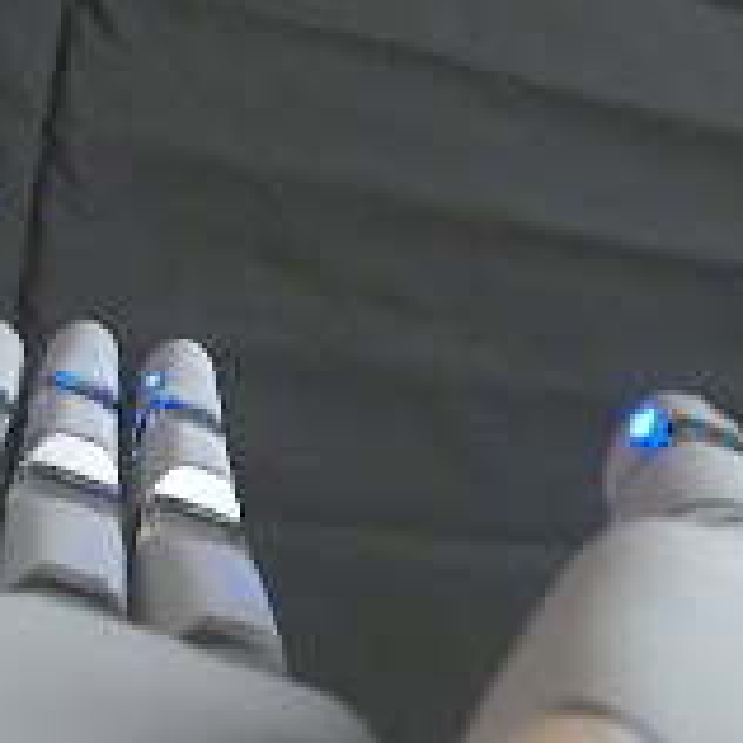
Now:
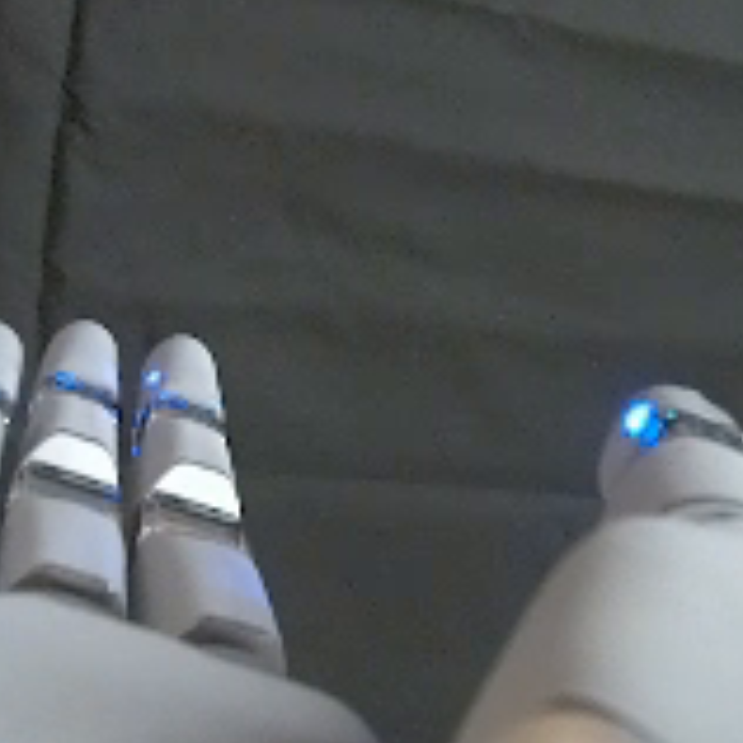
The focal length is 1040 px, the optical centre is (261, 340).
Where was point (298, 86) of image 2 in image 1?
[278, 135]
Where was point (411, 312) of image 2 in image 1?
[385, 361]
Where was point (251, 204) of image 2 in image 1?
[229, 250]
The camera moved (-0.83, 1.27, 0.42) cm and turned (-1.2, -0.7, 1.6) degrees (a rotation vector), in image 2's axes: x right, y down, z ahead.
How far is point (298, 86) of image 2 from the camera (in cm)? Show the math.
Match in image 1: (278, 135)
Lens distortion: small, but non-square pixels can throw off triangulation
Depth by eye: about 64.1 cm
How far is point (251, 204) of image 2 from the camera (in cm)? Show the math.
Match in image 1: (229, 250)
Lens distortion: small, but non-square pixels can throw off triangulation
Depth by eye: about 64.3 cm
